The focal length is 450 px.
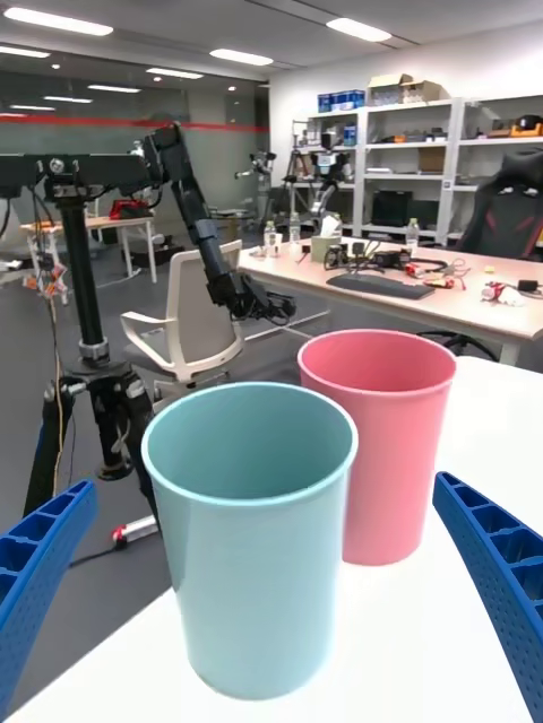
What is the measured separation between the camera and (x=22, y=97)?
6026 millimetres

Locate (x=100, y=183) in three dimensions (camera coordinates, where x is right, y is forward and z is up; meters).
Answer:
(-0.225, 0.587, 0.240)

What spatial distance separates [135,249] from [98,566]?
519.9cm

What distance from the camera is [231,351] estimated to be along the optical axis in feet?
6.978

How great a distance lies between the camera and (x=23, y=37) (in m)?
5.805

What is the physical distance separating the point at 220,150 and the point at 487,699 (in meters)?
8.398

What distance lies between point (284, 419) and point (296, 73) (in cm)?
873.8

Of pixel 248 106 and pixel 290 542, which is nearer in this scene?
pixel 290 542

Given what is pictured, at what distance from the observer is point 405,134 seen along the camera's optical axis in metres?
6.713

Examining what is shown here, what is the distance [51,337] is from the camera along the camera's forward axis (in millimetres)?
3646

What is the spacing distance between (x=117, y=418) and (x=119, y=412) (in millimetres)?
15

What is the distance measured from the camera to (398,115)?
6.746m

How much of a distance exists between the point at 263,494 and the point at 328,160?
5825 millimetres

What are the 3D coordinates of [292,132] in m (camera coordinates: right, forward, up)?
(0.412, 7.919, 4.147)

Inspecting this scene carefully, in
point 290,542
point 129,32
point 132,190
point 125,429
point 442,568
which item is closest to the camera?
point 290,542

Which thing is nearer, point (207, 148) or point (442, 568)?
point (442, 568)

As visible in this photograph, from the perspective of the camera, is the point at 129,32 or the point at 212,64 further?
the point at 212,64

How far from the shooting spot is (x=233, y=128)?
7718 mm

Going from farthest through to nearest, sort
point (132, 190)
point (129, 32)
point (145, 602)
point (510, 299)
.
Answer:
point (129, 32), point (510, 299), point (145, 602), point (132, 190)

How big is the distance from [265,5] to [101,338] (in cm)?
604.8

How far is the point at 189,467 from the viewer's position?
40.8cm

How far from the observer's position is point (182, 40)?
244.15 inches

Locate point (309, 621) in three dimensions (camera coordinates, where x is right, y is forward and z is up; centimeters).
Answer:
(3.1, 34.4, -20.1)
